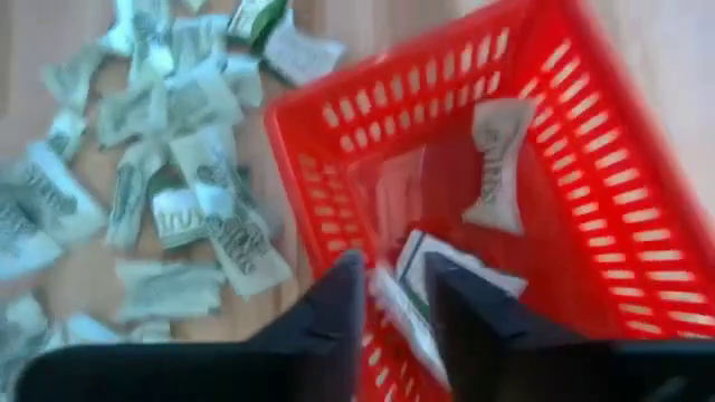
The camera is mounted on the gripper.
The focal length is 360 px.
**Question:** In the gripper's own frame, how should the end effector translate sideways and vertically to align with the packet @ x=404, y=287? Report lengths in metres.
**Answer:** You'd move 0.007 metres to the right and 0.034 metres down.

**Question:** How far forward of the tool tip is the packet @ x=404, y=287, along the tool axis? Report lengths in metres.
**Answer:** The packet @ x=404, y=287: 0.038 metres.

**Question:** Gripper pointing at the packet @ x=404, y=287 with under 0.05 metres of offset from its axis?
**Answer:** Yes.

